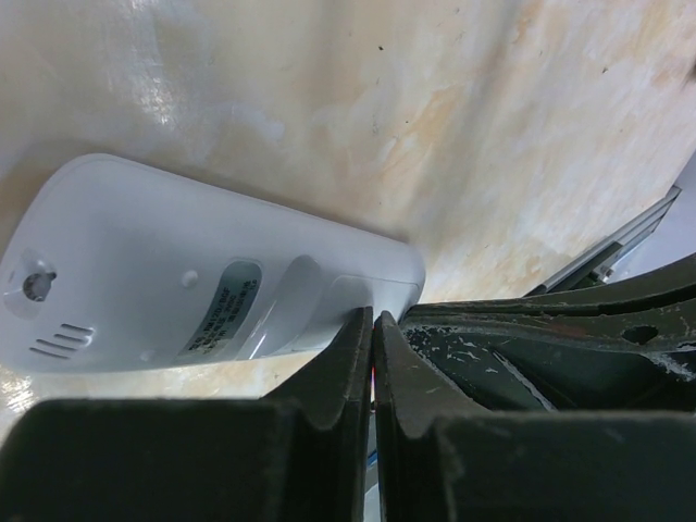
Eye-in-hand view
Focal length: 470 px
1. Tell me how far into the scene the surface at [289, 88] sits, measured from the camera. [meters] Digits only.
0.109
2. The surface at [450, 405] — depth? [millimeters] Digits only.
76
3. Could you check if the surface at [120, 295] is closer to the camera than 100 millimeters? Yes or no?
Yes.
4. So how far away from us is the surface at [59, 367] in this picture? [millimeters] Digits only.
90
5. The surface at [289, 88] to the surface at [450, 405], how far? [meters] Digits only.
0.078
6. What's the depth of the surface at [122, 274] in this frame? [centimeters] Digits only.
8.5
